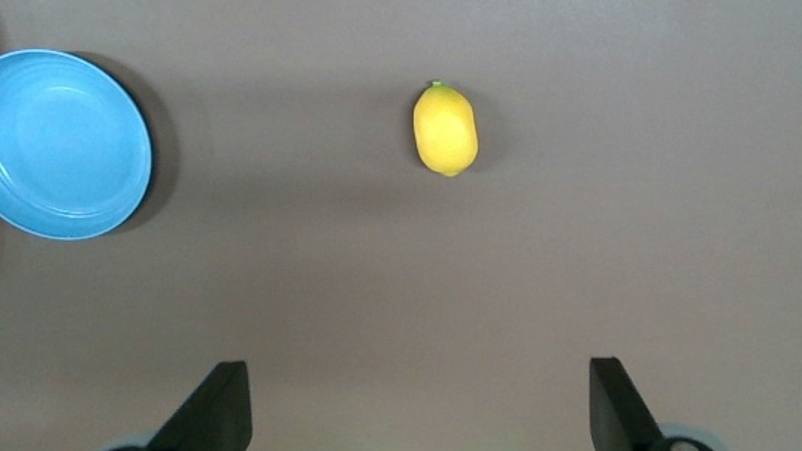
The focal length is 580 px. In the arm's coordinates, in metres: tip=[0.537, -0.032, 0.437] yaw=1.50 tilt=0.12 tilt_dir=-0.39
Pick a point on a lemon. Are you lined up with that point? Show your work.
Lemon: pixel (444, 120)
Where the gripper would land: (457, 127)
Error right in the image: about -0.013 m
Error up in the image: about 0.007 m
Image right, in the arm's axes = (cos(yaw), sin(yaw)) = (cos(1.50), sin(1.50)) = (0.071, 0.997)
Image up, in the arm's axes = (-sin(yaw), cos(yaw)) = (-0.997, 0.071)
Move = error right * image right + error up * image up = -0.013 * (0.071, 0.997) + 0.007 * (-0.997, 0.071) = (-0.008, -0.012) m
Target = tip + move = (0.537, -0.032) + (-0.008, -0.012) = (0.529, -0.044) m
Length of the move = sqrt((-0.008)^2 + (-0.012)^2) = 0.014 m
Lined up (within 0.02 m)? 0.014 < 0.02, so yes
